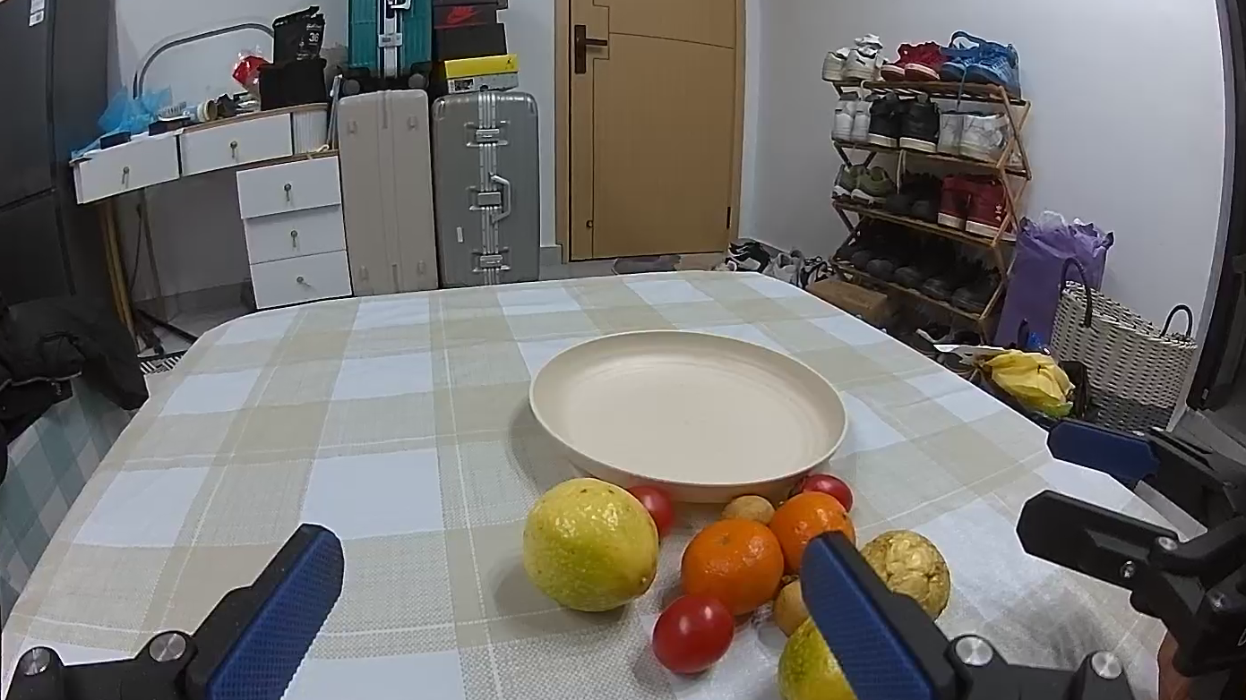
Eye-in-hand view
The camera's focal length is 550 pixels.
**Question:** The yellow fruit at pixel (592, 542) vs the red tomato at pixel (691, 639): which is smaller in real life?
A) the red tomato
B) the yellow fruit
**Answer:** A

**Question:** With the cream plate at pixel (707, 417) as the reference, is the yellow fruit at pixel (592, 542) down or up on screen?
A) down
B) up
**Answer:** A

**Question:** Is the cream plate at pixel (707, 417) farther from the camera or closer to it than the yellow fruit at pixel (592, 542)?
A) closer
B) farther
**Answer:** B

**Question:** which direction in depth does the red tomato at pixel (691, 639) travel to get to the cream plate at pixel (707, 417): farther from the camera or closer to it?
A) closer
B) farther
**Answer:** B

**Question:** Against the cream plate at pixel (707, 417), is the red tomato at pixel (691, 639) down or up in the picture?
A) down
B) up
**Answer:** A

